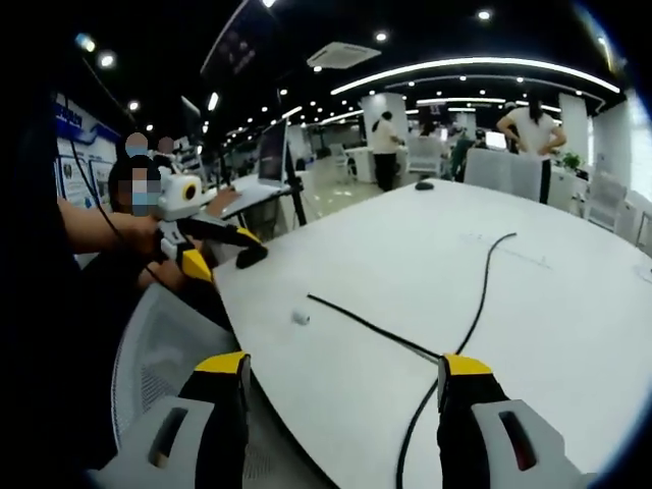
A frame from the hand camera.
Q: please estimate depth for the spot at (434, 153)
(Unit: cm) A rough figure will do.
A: 248 centimetres
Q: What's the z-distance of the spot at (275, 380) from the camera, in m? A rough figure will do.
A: 0.26 metres
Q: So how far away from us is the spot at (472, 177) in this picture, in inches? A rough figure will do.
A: 38 inches
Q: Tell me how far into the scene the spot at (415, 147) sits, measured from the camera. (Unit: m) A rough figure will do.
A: 2.57 metres
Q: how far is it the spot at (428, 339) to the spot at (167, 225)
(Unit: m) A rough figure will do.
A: 0.42 metres
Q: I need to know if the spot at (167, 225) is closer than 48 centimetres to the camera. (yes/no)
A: yes
